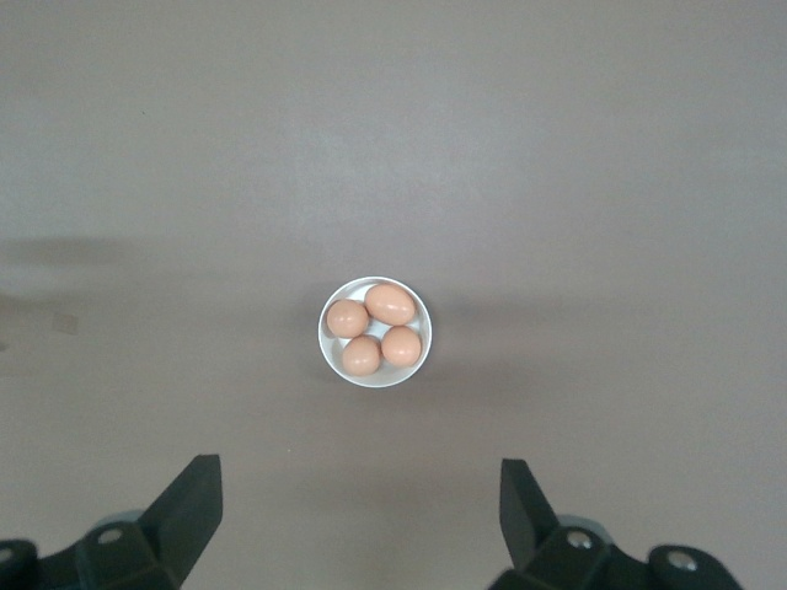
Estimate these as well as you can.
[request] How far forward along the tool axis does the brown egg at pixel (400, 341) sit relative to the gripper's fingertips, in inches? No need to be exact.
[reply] Approximately 13 in.
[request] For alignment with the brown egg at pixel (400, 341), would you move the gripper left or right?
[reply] Right.
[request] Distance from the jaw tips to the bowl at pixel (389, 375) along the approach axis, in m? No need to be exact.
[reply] Approximately 0.34 m.
